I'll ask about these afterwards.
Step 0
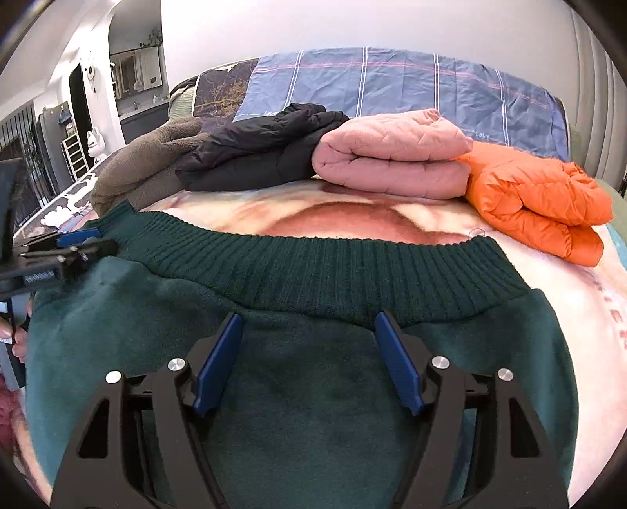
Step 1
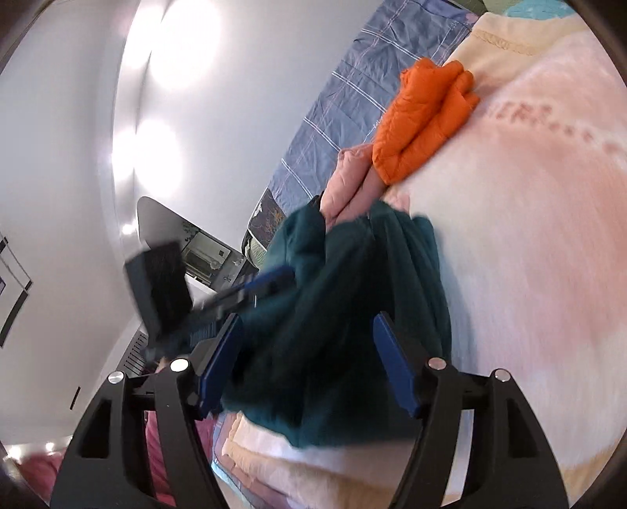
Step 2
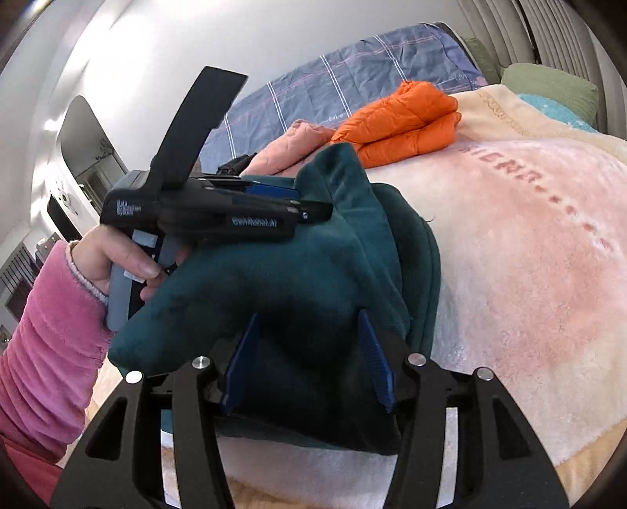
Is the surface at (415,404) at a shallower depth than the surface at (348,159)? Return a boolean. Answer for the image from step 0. true
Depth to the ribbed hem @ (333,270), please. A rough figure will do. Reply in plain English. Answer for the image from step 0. Depth: 142 mm.
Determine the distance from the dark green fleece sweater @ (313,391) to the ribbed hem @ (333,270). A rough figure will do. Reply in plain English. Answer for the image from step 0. Just about 72 mm.
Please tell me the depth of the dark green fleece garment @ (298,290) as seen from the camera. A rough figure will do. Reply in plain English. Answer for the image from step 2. That's 119 mm.
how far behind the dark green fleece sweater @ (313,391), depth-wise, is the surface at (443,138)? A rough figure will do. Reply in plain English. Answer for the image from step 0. 156 mm behind.
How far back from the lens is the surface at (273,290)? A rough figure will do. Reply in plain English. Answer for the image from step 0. Estimated at 132 mm.
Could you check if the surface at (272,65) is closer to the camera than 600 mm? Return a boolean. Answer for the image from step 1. false
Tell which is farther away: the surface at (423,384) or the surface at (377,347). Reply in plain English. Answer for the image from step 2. The surface at (377,347) is farther.
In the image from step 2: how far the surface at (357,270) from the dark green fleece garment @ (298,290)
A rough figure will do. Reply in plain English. I get 34 mm.
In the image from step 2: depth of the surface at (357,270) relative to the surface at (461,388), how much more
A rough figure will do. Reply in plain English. Just about 64 mm.
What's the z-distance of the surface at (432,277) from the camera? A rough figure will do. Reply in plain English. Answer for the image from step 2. That's 148 mm.
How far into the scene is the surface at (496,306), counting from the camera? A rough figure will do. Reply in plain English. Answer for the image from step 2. I'd estimate 139 mm.
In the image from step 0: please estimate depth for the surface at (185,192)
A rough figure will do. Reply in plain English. About 333 mm.
